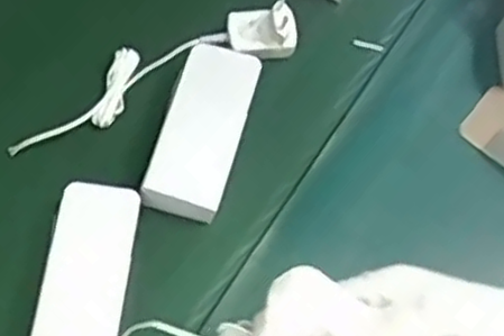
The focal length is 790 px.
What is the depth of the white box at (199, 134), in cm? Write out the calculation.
Opposite edges: (228, 48), (172, 214)
Actual span ≈ 14.8 cm
Span in pixels = √((228 − 172)² + (214 − 48)²) = 175 px
Depth = focal length × actual span ÷ span in pixels = 790 × 14.8 ÷ 175 = 66.8 cm
